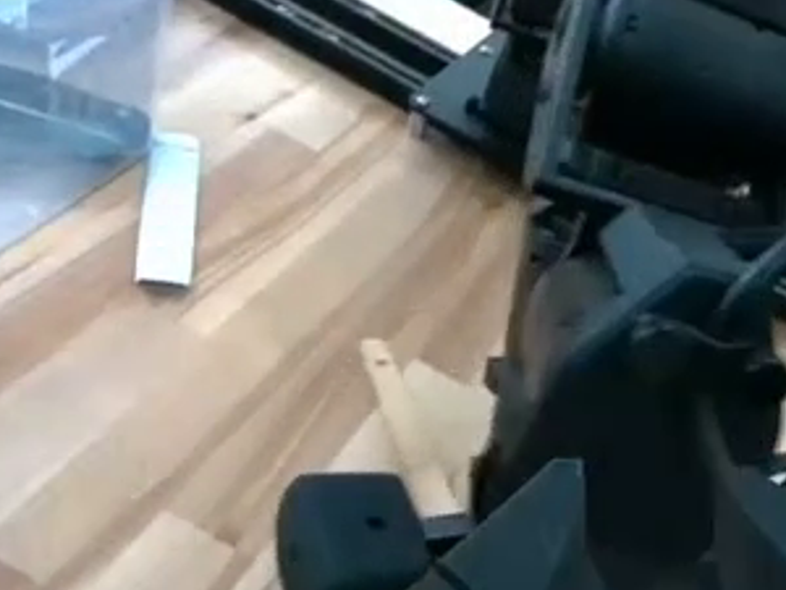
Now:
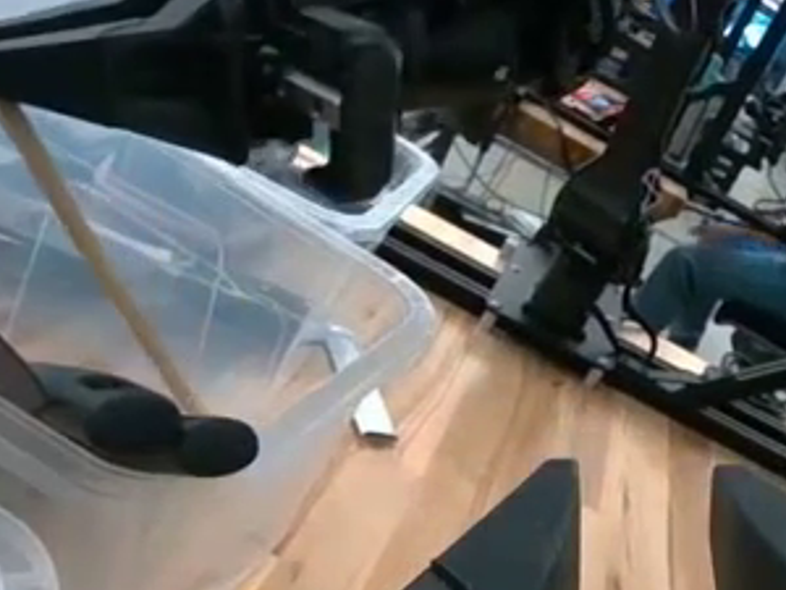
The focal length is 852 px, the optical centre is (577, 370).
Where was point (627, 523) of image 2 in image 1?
hidden
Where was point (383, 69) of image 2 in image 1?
out of view
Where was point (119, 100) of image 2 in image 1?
out of view
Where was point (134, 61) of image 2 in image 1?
out of view
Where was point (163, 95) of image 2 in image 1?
out of view
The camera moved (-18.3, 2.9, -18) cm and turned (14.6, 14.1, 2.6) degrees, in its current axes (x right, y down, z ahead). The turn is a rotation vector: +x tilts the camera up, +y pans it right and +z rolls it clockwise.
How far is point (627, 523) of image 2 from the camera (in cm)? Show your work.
Match in image 1: hidden, so can't triangulate
Depth by eye ~ 60.7 cm
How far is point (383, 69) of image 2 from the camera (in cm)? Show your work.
Match in image 1: out of view, so can't triangulate
Depth by eye ~ 26.3 cm
